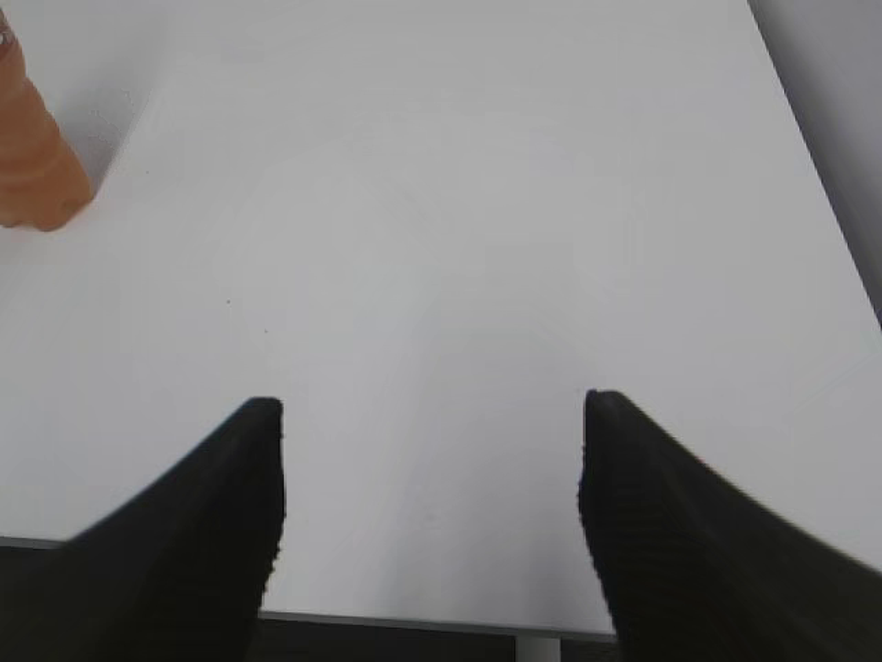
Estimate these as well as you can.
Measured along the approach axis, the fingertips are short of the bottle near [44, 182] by 30.3 cm.
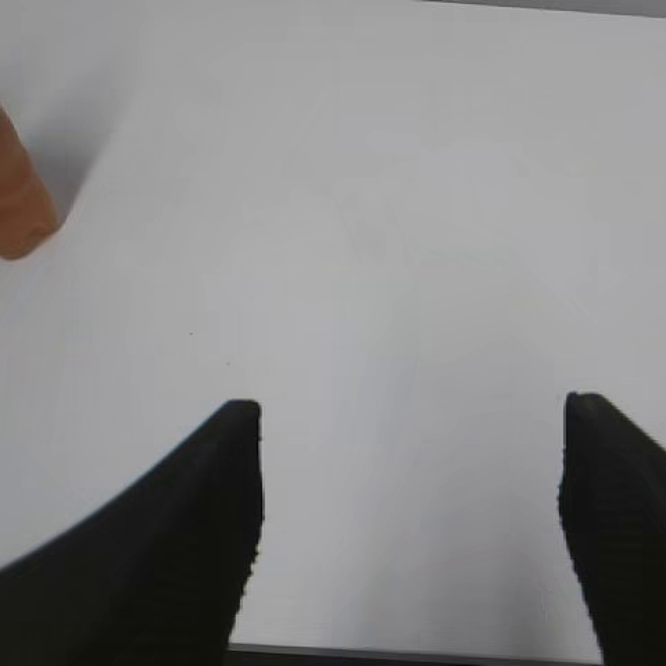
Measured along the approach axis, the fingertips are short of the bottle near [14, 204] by 30.6 cm.
